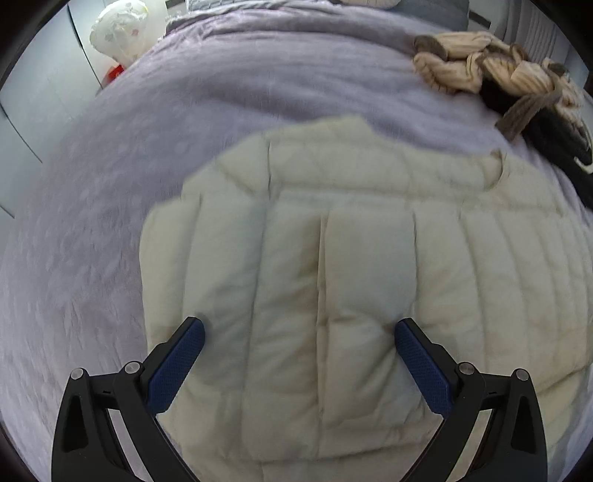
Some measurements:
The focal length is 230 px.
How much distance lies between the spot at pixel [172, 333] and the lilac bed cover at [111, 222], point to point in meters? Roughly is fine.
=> 0.16
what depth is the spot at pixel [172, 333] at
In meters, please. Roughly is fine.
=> 0.11
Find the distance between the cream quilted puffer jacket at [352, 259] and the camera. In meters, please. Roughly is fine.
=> 0.11
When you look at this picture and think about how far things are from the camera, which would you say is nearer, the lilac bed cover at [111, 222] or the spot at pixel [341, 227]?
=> spot at pixel [341, 227]
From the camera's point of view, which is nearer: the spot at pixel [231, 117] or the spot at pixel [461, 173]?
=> spot at pixel [461, 173]
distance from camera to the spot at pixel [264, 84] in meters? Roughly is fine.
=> 0.24
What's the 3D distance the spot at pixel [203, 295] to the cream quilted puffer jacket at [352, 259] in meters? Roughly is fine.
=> 0.08
